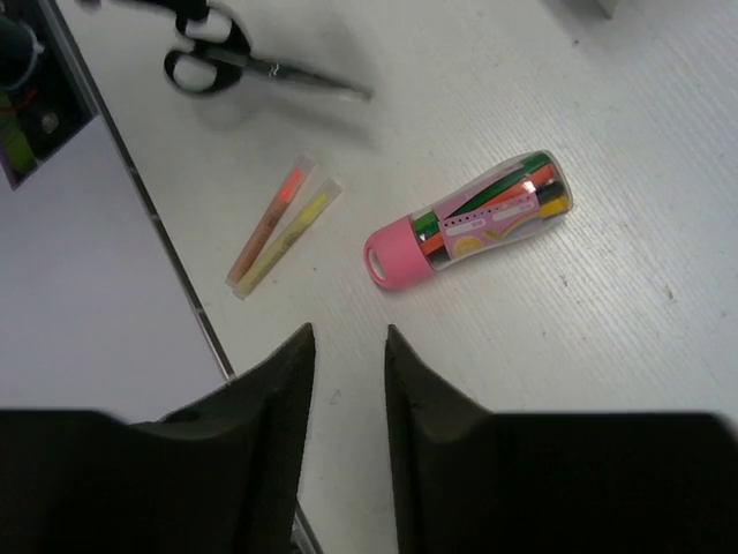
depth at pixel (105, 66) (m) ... 0.425
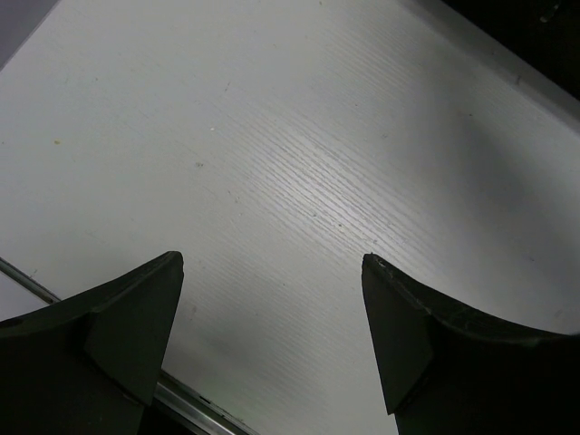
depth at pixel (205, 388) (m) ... 0.252
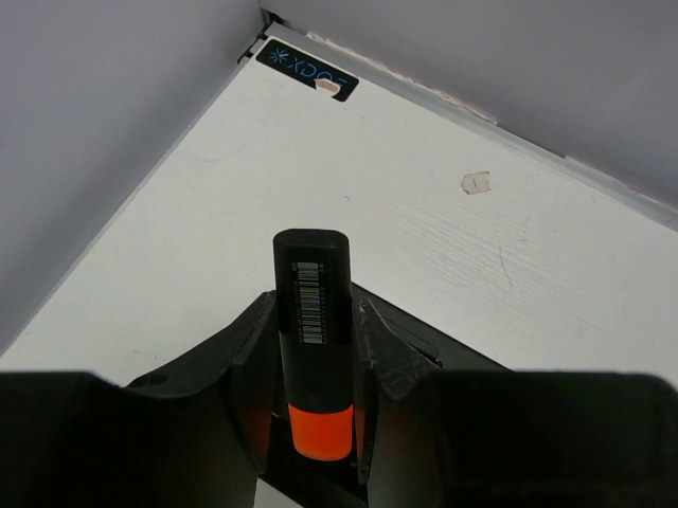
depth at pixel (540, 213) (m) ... 0.384
